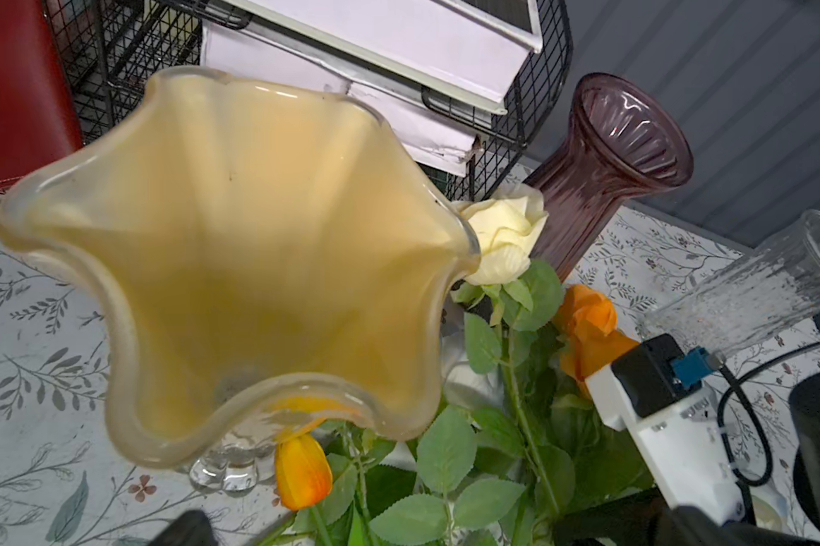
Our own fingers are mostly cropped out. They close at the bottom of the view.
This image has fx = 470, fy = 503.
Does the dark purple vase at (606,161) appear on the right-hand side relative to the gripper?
Yes
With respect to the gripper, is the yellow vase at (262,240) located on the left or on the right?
Left
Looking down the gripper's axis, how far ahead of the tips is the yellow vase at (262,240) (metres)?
Approx. 0.149 metres
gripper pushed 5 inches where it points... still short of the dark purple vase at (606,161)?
Yes
